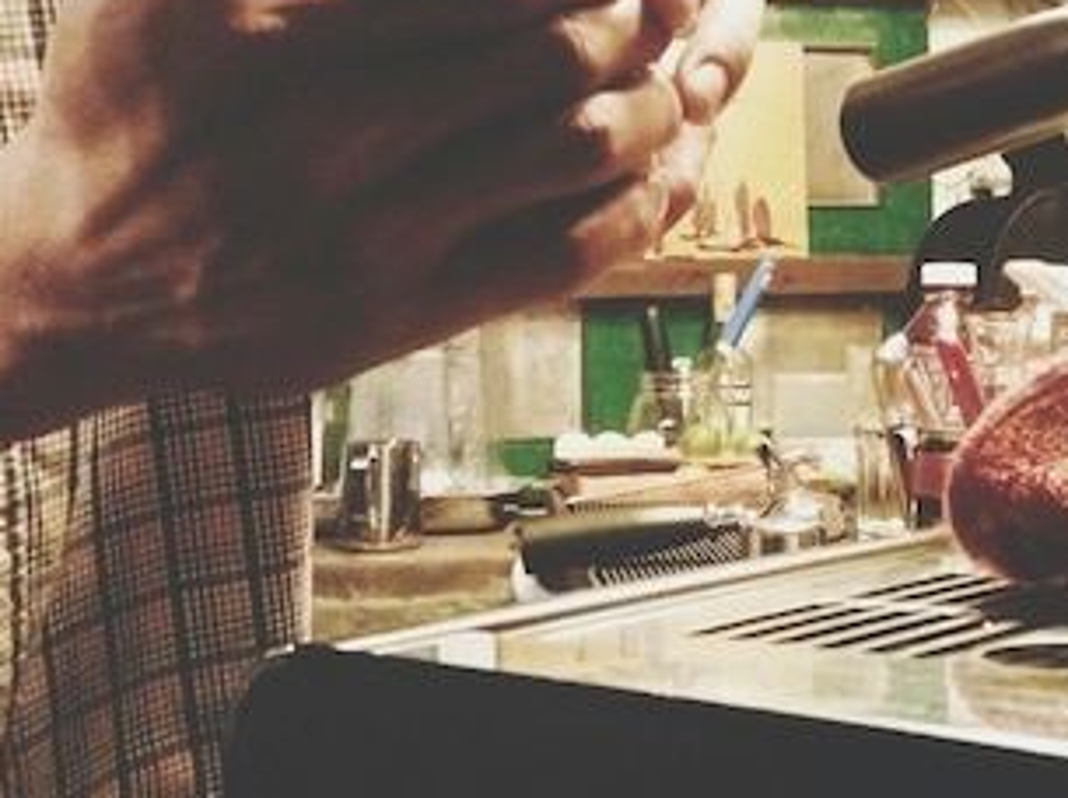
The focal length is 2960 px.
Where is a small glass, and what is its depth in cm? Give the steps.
Location: (877, 456)
Edges: (863, 348), (887, 533)
Apparent size = sqrt((887 - 863)^2 + (533 - 348)^2) = 187 px
Real size: about 11.5 cm
Depth = focal length * real size / apparent size = 2960 * 11.5 / 187 = 182.0 cm
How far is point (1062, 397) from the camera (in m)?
0.98
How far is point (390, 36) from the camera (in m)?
0.75
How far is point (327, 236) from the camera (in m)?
0.78
